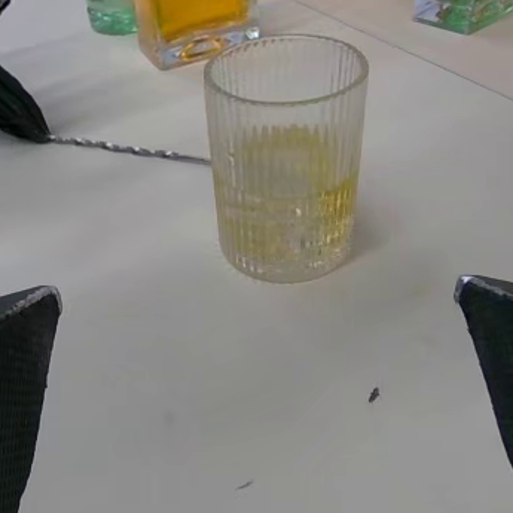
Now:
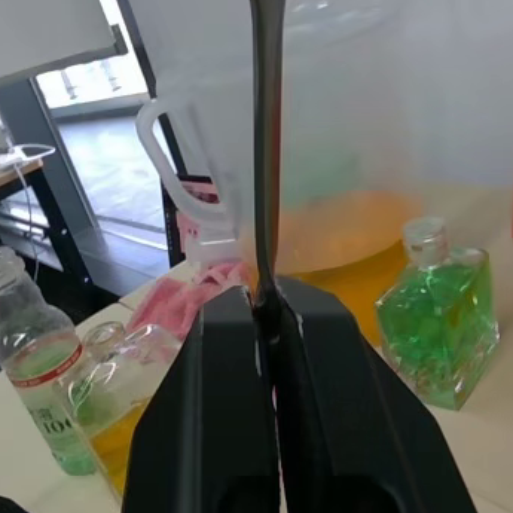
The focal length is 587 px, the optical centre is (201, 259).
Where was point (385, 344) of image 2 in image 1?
out of view
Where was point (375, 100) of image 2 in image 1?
out of view
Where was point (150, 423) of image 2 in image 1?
on the gripper
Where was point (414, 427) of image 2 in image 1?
on the gripper
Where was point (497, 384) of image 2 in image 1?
[508, 27]
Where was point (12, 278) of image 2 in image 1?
out of view
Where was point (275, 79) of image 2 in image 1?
out of view
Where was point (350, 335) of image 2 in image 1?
on the gripper
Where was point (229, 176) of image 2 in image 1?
out of view
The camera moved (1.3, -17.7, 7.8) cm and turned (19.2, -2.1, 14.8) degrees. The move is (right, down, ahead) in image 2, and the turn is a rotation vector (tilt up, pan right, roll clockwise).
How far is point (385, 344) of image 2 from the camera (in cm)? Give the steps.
In image 1: out of view, so can't triangulate
Depth by eye ≈ 43.4 cm
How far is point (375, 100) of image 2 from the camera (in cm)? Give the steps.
In image 1: out of view, so can't triangulate
Depth by eye ≈ 45.1 cm
